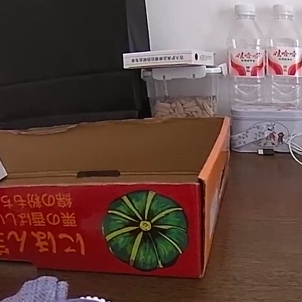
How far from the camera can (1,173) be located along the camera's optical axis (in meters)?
0.54

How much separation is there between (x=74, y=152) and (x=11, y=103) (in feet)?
0.78

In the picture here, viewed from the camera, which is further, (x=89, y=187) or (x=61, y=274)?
(x=61, y=274)

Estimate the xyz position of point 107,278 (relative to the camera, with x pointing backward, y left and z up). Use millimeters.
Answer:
(-276, 32, -91)

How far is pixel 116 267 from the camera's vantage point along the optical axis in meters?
0.28

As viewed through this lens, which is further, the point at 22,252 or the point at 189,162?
the point at 189,162

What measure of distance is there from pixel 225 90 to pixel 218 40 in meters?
0.10

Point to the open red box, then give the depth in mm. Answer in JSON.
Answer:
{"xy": [47, 223], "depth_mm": 277}

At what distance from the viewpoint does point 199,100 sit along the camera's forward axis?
593mm

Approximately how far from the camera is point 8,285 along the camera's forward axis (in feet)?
0.90

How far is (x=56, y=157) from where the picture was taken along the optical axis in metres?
0.52

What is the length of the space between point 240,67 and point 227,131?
25.6 cm

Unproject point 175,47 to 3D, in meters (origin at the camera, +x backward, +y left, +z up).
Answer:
(-0.697, -0.040, 0.187)

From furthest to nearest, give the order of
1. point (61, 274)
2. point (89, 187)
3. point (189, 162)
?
point (189, 162) > point (61, 274) > point (89, 187)

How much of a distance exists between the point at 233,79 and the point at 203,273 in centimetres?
43.2

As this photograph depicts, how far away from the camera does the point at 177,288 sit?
25.7 cm

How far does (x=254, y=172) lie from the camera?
1.573 ft

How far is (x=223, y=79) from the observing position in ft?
2.10
